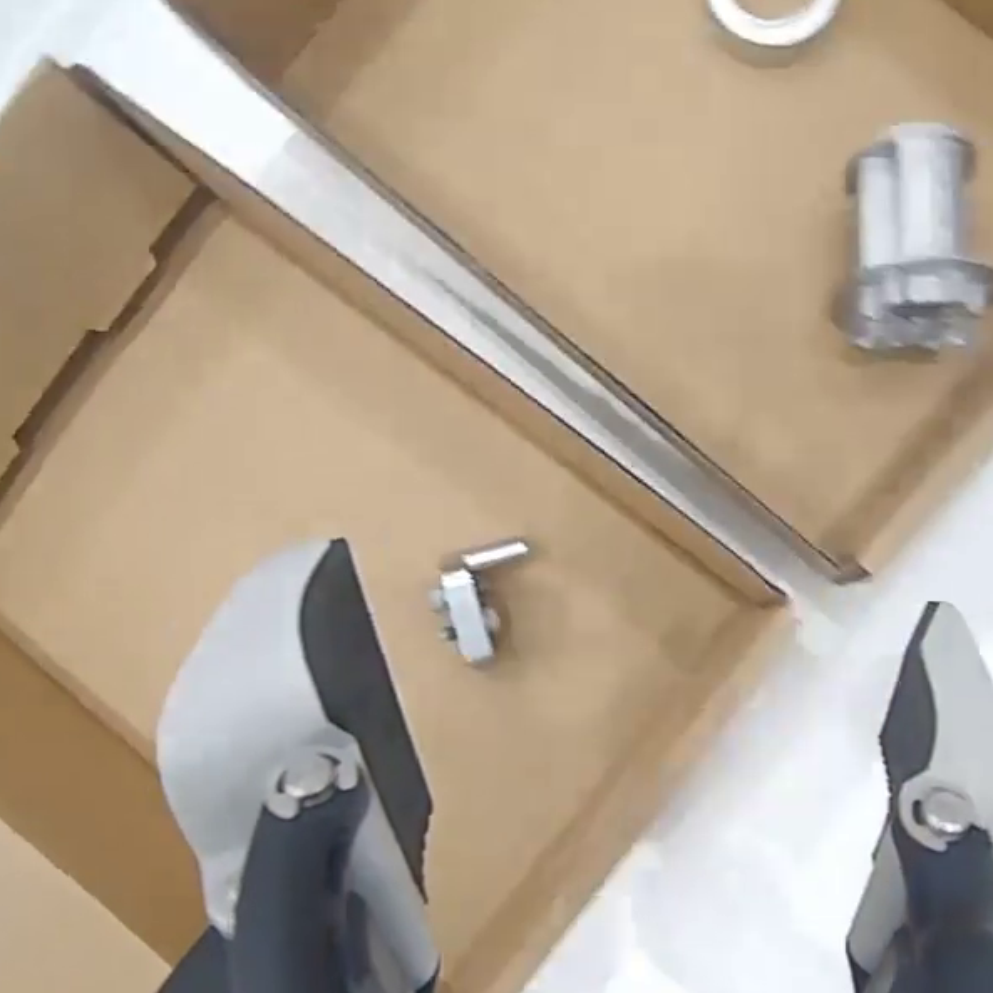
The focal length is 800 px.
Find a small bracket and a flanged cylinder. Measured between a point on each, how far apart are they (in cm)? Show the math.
Small bracket: pixel (474, 598), depth ~ 29.6 cm
Flanged cylinder: pixel (915, 235), depth ~ 25.7 cm
Offset across the image ~ 18.9 cm
Depth offset = 29.6 - 25.7 = 3.9 cm
Straight-line distance = sqrt(offset across the image**2 + depth offset**2) = sqrt(18.9**2 + 3.9**2) = 19.3 cm
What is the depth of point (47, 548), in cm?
33.0
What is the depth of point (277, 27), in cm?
31.0
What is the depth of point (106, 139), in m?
0.28
